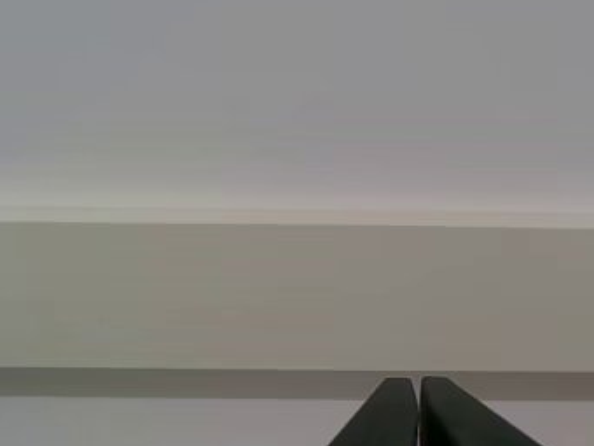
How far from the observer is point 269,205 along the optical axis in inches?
22.06

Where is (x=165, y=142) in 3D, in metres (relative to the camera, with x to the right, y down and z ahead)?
(-0.103, -0.062, 0.553)

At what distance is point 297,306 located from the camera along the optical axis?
0.528 m

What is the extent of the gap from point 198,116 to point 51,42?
119 millimetres

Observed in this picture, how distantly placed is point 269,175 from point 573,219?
0.243 metres

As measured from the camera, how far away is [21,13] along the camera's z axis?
536mm

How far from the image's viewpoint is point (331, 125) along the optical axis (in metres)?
0.542

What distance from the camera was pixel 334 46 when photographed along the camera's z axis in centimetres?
52.8

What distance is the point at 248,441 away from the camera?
0.591 m

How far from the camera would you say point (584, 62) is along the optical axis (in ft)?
1.702

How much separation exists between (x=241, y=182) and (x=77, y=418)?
25.3 centimetres

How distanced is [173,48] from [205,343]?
0.227 metres

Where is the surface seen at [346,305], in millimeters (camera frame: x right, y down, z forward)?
(39, 64, 525)

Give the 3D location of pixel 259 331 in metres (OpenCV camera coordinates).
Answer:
(-0.029, 0.085, 0.534)

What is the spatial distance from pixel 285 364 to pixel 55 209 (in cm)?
22.0

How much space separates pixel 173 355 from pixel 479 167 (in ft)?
0.938

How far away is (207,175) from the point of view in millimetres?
557

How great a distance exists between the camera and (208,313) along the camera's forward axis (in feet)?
1.752
